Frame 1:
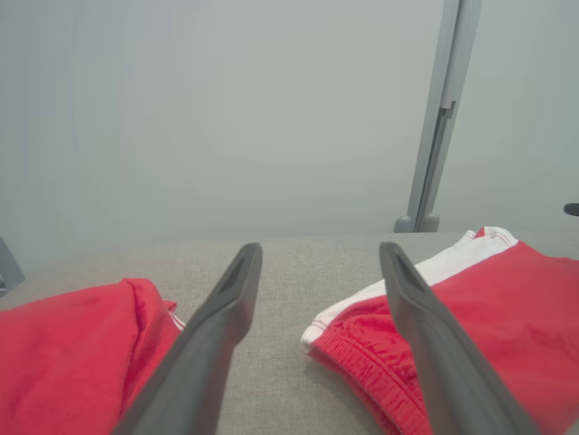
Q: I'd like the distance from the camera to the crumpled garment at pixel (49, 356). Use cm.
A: Approximately 17.0 cm.
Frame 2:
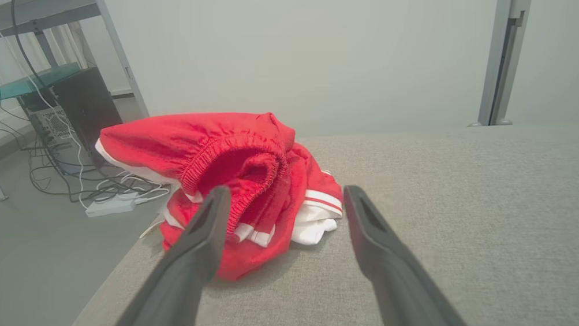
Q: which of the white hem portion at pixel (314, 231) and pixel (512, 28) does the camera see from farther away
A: Pixel (512, 28) is farther.
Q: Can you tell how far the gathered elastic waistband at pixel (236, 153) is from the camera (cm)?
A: 24.3 cm.
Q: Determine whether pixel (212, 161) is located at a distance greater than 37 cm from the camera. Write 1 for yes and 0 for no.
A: 0
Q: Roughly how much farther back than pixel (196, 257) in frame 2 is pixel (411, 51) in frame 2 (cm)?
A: That's about 61.4 cm.
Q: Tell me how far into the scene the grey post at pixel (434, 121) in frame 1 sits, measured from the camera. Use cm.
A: Depth: 60.7 cm.
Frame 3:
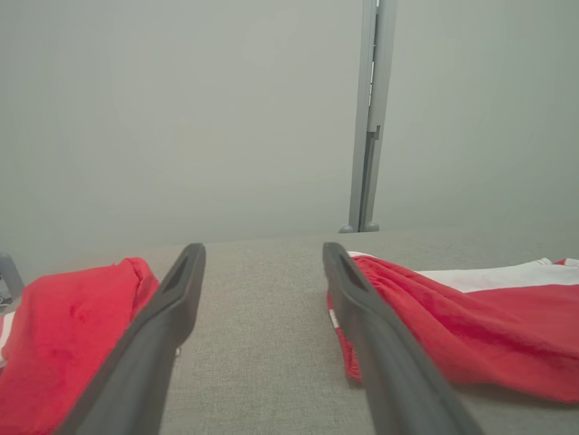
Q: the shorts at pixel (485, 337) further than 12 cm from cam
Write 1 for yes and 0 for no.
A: 1
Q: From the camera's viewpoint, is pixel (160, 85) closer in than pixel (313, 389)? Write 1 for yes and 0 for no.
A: 0
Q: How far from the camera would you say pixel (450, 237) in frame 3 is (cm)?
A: About 48.2 cm from the camera.
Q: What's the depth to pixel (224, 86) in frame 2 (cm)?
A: Roughly 81.6 cm.
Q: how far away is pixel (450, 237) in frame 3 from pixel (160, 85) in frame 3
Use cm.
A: Estimated: 64.8 cm.
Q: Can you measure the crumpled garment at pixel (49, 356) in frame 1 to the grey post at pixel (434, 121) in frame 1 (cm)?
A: Best guess: 68.3 cm.
